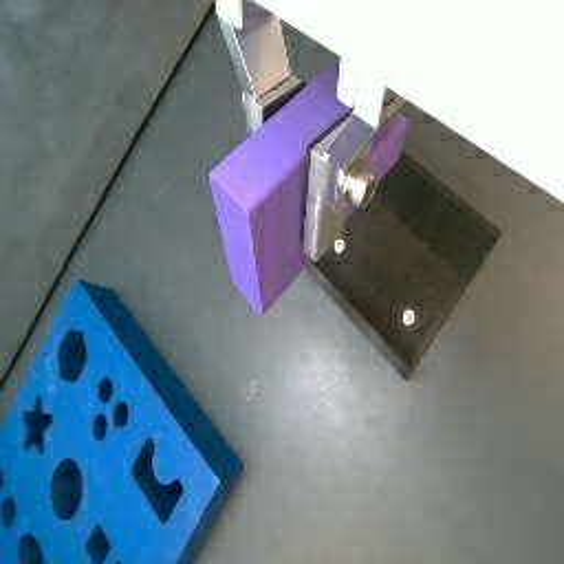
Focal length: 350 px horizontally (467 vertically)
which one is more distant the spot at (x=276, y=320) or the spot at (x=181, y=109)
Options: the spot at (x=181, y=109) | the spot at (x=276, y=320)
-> the spot at (x=181, y=109)
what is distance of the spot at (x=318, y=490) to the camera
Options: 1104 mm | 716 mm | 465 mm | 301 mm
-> 301 mm
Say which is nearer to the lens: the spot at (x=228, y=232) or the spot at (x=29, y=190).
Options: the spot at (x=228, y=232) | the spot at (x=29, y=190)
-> the spot at (x=228, y=232)
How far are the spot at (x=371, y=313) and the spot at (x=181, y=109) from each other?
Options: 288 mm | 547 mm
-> 288 mm
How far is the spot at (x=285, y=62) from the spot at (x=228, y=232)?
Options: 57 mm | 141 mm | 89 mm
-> 57 mm
